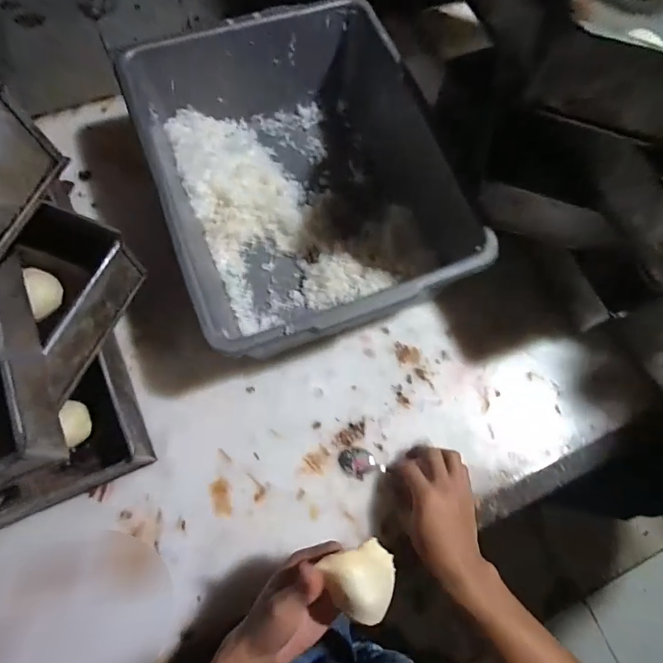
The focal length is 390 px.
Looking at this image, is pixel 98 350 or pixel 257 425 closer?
pixel 98 350

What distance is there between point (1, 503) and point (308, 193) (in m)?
0.482

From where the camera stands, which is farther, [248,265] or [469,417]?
[248,265]

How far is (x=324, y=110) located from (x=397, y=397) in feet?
1.426

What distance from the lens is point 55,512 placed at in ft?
1.581

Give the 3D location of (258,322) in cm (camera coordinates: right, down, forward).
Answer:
(-8.8, -0.9, 49.9)

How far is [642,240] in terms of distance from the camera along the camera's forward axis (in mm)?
356

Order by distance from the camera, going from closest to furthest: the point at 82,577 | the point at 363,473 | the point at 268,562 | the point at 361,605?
the point at 361,605, the point at 268,562, the point at 363,473, the point at 82,577

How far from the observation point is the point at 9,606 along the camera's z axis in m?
0.437

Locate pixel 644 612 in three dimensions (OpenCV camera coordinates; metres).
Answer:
(1.042, 0.936, 1.171)

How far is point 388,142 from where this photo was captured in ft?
1.922

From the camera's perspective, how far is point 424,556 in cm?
36.6

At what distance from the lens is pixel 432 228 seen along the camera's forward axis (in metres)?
0.505

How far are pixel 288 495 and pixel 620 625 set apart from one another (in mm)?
1482

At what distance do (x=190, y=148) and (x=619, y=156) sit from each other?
1.566 ft

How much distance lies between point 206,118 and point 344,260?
0.273 metres

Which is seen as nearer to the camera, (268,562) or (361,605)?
(361,605)

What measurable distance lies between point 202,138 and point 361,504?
1.648 feet

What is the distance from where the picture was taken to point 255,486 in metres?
0.440

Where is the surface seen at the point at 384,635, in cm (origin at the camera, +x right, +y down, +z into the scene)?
(11.0, 62.7, 75.2)

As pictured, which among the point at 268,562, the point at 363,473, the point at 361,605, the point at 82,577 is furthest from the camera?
the point at 82,577

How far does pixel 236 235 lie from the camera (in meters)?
0.518

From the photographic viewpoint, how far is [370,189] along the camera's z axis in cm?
56.3
